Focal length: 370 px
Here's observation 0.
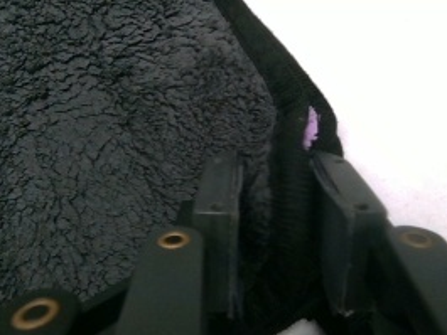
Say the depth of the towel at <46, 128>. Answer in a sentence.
The depth is 0.098m.
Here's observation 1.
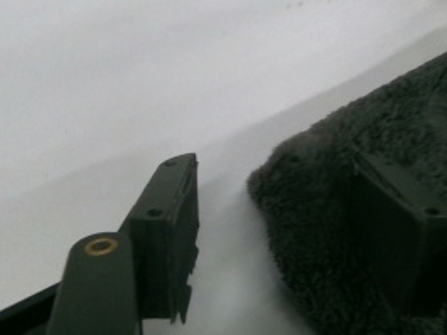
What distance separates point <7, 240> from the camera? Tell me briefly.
Close to 0.111m.
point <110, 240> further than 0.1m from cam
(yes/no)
no
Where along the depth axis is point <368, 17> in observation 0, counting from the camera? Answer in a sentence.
It's about 0.146m away.
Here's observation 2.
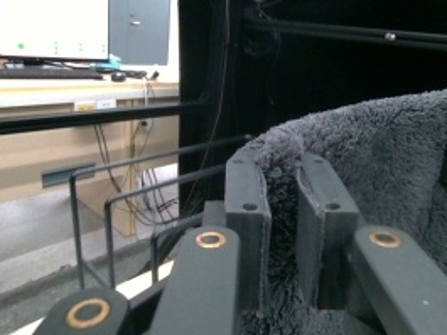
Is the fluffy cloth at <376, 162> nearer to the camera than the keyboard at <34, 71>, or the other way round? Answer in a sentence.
It looks like the fluffy cloth is nearer.
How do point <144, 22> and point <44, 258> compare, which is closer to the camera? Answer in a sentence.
Point <44, 258> sits closer.
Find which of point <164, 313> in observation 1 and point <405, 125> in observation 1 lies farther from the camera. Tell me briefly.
Probably point <405, 125> in observation 1.
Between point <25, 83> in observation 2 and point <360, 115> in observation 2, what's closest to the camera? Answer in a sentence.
That would be point <360, 115> in observation 2.
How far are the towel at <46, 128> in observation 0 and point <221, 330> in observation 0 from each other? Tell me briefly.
0.068m or so.
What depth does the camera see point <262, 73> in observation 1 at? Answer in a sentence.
I'd say 0.146m.
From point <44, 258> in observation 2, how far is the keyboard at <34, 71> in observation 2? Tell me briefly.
Around 0.779m.
